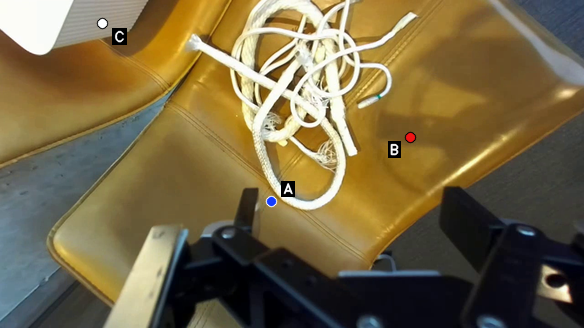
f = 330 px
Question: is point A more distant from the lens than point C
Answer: Yes.

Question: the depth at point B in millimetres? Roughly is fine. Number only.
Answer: 496

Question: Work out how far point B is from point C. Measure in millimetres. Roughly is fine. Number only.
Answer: 435

